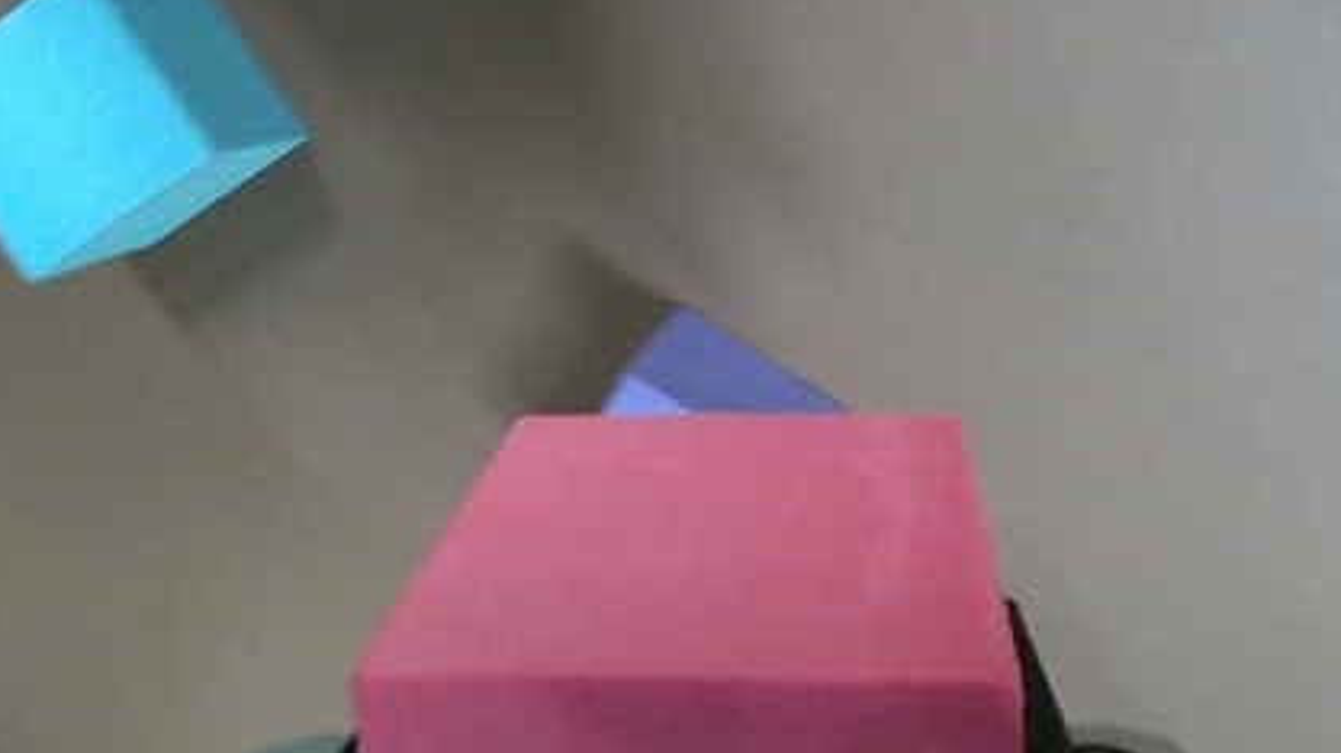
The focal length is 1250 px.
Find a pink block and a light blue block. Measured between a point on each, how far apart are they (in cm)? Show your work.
Pink block: pixel (689, 699), depth: about 10.7 cm
Light blue block: pixel (110, 111), depth: about 30.7 cm
Difference across the image: about 17.7 cm
Depth difference = 30.7 - 10.7 = 20.0 cm
Straight-line distance = sqrt(difference across the image^2 + depth difference^2) = sqrt(17.7^2 + 20.0^2) = 26.7 cm
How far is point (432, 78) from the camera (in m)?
0.36
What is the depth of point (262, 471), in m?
0.39
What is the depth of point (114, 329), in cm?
39.0
